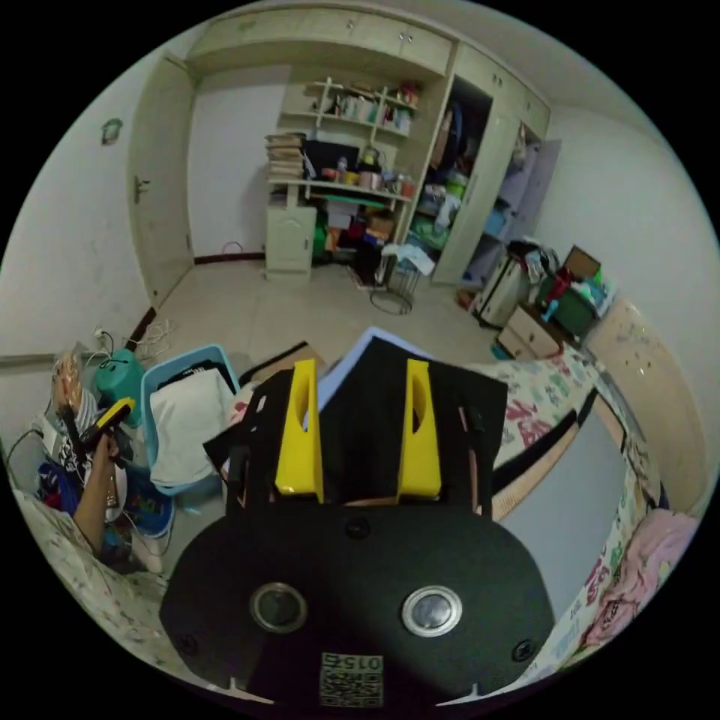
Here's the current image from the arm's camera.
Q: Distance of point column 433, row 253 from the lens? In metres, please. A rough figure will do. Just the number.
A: 2.8
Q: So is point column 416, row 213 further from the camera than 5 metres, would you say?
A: no
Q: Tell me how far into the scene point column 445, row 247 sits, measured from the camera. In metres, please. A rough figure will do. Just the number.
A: 2.6
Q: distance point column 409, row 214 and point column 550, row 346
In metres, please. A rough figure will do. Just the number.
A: 2.3
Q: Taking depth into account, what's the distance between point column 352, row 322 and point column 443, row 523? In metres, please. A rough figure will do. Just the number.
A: 2.4
